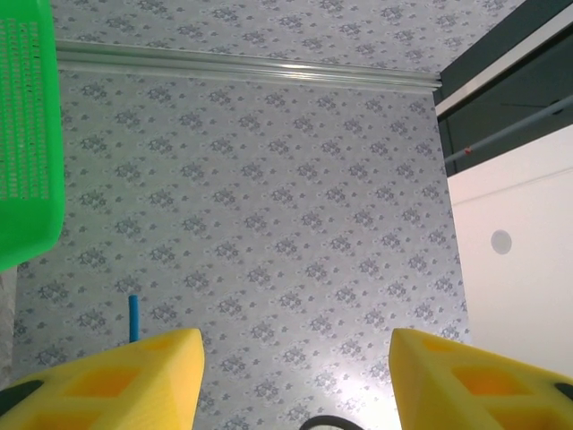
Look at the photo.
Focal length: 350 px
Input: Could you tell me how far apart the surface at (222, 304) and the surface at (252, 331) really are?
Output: roughly 3.3 in
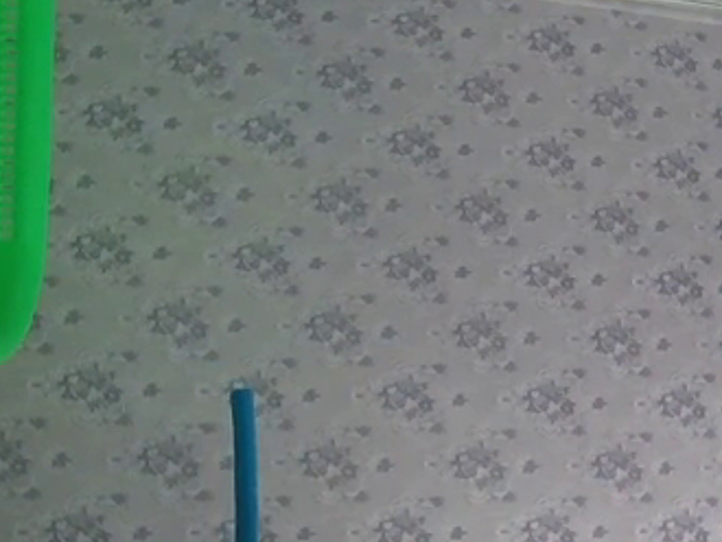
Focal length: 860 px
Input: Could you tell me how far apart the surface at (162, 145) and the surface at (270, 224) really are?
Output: roughly 4.4 in
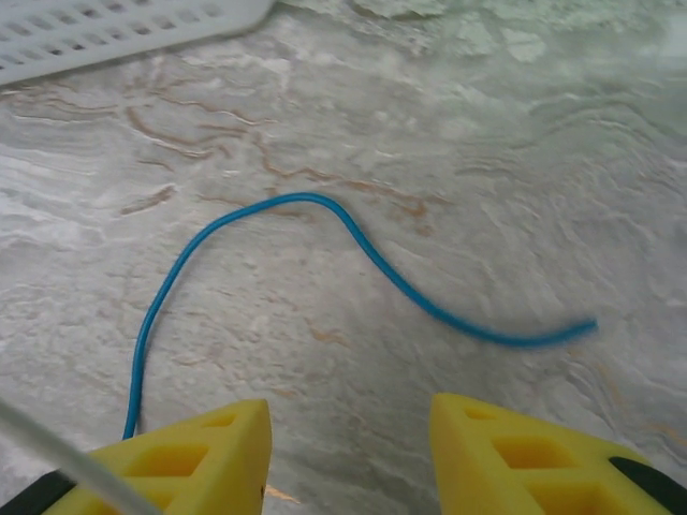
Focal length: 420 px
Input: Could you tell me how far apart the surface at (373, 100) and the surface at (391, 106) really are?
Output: roughly 0.3 in
